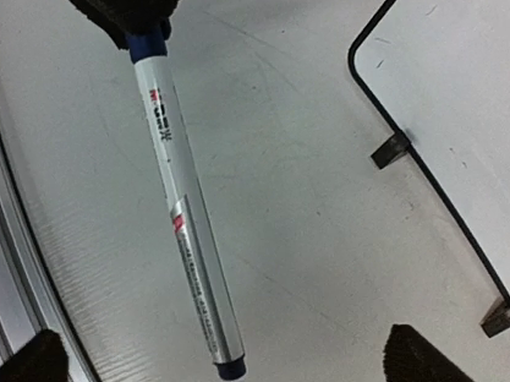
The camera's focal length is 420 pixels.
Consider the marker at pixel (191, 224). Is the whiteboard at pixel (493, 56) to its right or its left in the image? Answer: Right.
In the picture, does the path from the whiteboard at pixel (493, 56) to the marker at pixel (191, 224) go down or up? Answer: Down.
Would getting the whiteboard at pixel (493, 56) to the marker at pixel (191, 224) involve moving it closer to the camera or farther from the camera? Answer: Closer.
